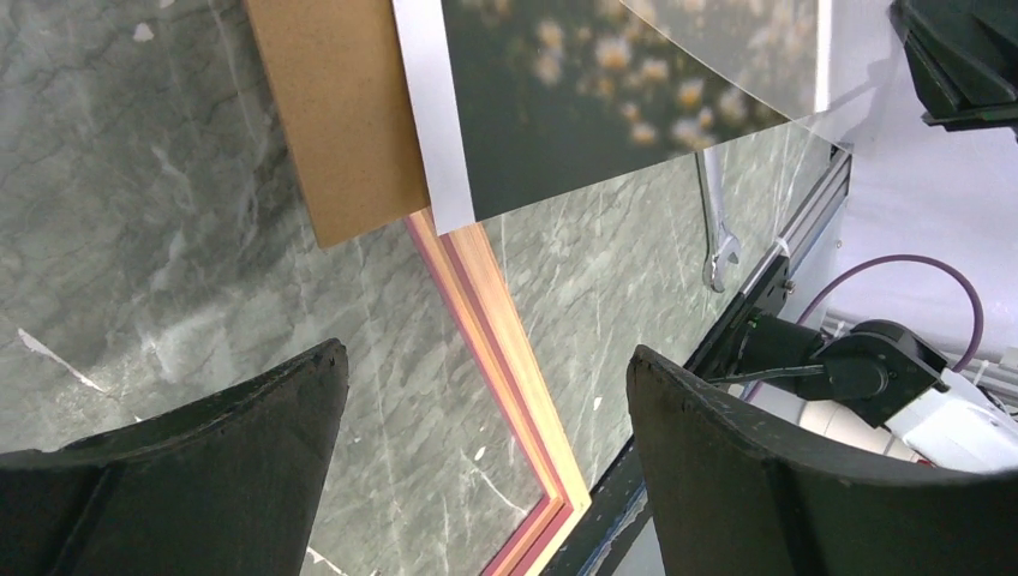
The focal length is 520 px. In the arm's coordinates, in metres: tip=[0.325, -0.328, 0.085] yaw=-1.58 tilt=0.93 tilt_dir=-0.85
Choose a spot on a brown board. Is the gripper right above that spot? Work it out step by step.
Brown board: pixel (327, 41)
Going straight down, the gripper lands at: (358, 293)
Error right in the picture ≈ -0.020 m
Error up in the picture ≈ 0.083 m
Picture right, in the arm's axes = (cos(yaw), sin(yaw)) = (cos(-1.58), sin(-1.58)) = (-0.009, -1.000)
Picture up, in the arm's axes = (-sin(yaw), cos(yaw)) = (1.000, -0.009)
Move = error right × picture right + error up × picture up = -0.020 × (-0.009, -1.000) + 0.083 × (1.000, -0.009) = (0.083, 0.019) m
Goal = tip + move = (0.325, -0.328) + (0.083, 0.019) = (0.408, -0.309) m
Length of the move = √(0.083² + 0.019²) = 0.085 m
Lined up (within 0.02 m)? 0.085 ≥ 0.02, so no
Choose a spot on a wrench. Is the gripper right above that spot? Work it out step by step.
Wrench: pixel (723, 243)
Going straight down, the gripper lands at: (358, 293)
Error right in the picture ≈ 0.316 m
Error up in the picture ≈ -0.028 m (measured parallel to the ground, though from here the point appears above the landing spot)
Picture right, in the arm's axes = (cos(yaw), sin(yaw)) = (cos(-1.58), sin(-1.58)) = (-0.009, -1.000)
Picture up, in the arm's axes = (-sin(yaw), cos(yaw)) = (1.000, -0.009)
Move = error right × picture right + error up × picture up = 0.316 × (-0.009, -1.000) + (-0.028) × (1.000, -0.009) = (-0.031, -0.316) m
Goal = tip + move = (0.325, -0.328) + (-0.031, -0.316) = (0.294, -0.644) m
Length of the move = √((-0.031)² + (-0.316)²) = 0.318 m
Lined up (within 0.02 m)? 0.318 ≥ 0.02, so no
